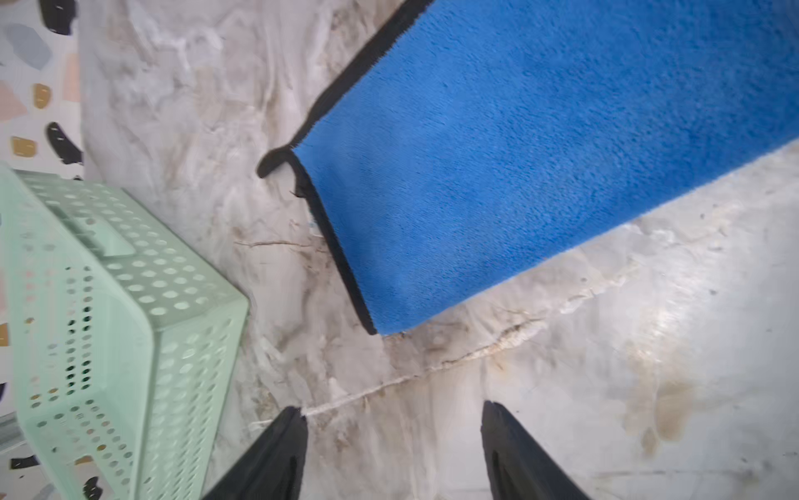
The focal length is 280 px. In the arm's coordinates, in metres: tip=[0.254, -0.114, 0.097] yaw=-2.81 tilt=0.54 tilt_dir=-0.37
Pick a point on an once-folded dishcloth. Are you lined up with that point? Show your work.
Once-folded dishcloth: at (531, 118)
Where the gripper would land: (454, 327)
Error right in the picture: about 0.037 m
Error up in the picture: about 0.109 m
Picture right, in the arm's axes = (cos(yaw), sin(yaw)) = (cos(-2.81), sin(-2.81)) = (-0.946, -0.326)
Picture up, in the arm's axes = (-sin(yaw), cos(yaw)) = (0.326, -0.946)
Move = error right * picture right + error up * picture up = 0.037 * (-0.946, -0.326) + 0.109 * (0.326, -0.946) = (0.001, -0.115) m
Goal = tip + move = (0.254, -0.114) + (0.001, -0.115) = (0.255, -0.229) m
Length of the move = sqrt(0.001^2 + (-0.115)^2) = 0.115 m
Lined up (within 0.02 m)? 0.115 >= 0.02, so no
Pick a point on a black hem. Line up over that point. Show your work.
Black hem: at (403, 18)
Where the gripper would land: (454, 327)
Error right in the picture: about -0.030 m
Error up in the picture: about 0.167 m
Picture right, in the arm's axes = (cos(yaw), sin(yaw)) = (cos(-2.81), sin(-2.81)) = (-0.946, -0.326)
Picture up, in the arm's axes = (-sin(yaw), cos(yaw)) = (0.326, -0.946)
Move = error right * picture right + error up * picture up = -0.030 * (-0.946, -0.326) + 0.167 * (0.326, -0.946) = (0.083, -0.148) m
Goal = tip + move = (0.254, -0.114) + (0.083, -0.148) = (0.337, -0.262) m
Length of the move = sqrt(0.083^2 + (-0.148)^2) = 0.170 m
Lined up before the move (within 0.02 m)? 0.170 >= 0.02, so no
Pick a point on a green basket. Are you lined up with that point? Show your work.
Green basket: at (134, 339)
Where the gripper would land: (454, 327)
Error right in the picture: about -0.390 m
Error up in the picture: about -0.072 m
Picture right, in the arm's axes = (cos(yaw), sin(yaw)) = (cos(-2.81), sin(-2.81)) = (-0.946, -0.326)
Picture up, in the arm's axes = (-sin(yaw), cos(yaw)) = (0.326, -0.946)
Move = error right * picture right + error up * picture up = -0.390 * (-0.946, -0.326) + (-0.072) * (0.326, -0.946) = (0.345, 0.195) m
Goal = tip + move = (0.254, -0.114) + (0.345, 0.195) = (0.599, 0.081) m
Length of the move = sqrt(0.345^2 + 0.195^2) = 0.396 m
Lined up (within 0.02 m)? 0.396 >= 0.02, so no
